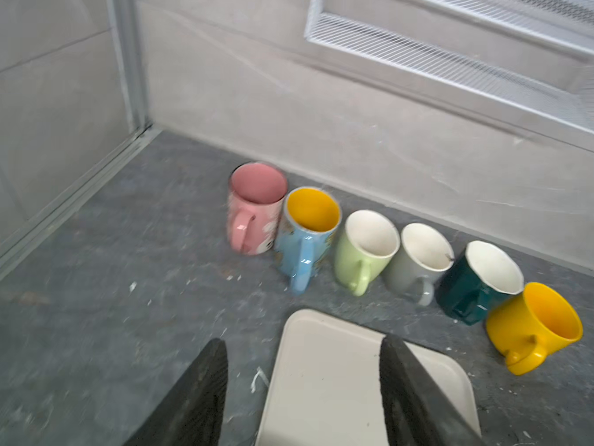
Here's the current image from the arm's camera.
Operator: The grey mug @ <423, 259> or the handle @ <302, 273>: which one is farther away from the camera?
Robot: The grey mug lies farther out.
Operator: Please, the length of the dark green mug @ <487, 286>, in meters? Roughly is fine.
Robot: That's around 0.12m.
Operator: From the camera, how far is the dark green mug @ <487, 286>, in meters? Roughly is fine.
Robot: The camera is 0.41m from the dark green mug @ <487, 286>.
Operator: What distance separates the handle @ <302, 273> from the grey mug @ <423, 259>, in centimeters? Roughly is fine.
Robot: 20cm
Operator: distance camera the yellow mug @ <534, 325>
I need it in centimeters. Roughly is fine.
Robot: Maybe 41cm.
